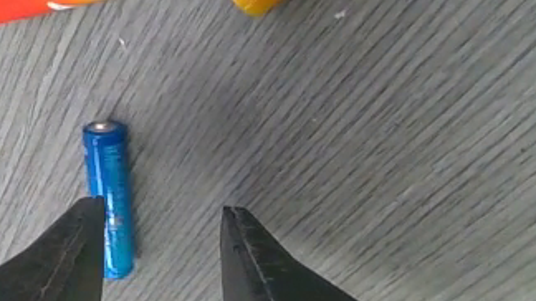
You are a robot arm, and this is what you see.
Which way is the blue battery at (101, 136) from the fingertips, left or right, and how far?
left 1.5cm
Report the distance the blue battery at (101, 136) lies ahead of the fingertips along the gripper's heading.
2.1cm
